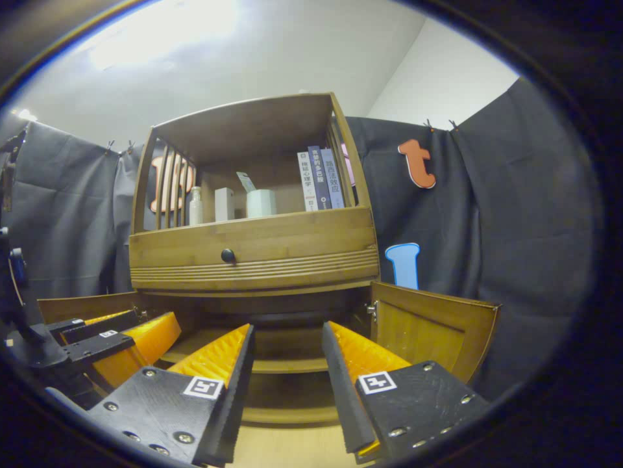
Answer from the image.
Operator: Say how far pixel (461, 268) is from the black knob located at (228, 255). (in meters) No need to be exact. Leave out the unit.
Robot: 0.99
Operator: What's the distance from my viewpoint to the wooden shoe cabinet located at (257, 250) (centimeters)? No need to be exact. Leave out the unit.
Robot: 35
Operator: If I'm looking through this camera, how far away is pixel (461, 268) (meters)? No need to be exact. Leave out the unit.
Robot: 0.79
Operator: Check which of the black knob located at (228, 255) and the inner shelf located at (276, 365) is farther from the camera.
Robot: inner shelf
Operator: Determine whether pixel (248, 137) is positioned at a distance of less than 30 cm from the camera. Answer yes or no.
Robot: No
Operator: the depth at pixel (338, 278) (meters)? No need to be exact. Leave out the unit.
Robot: 0.35
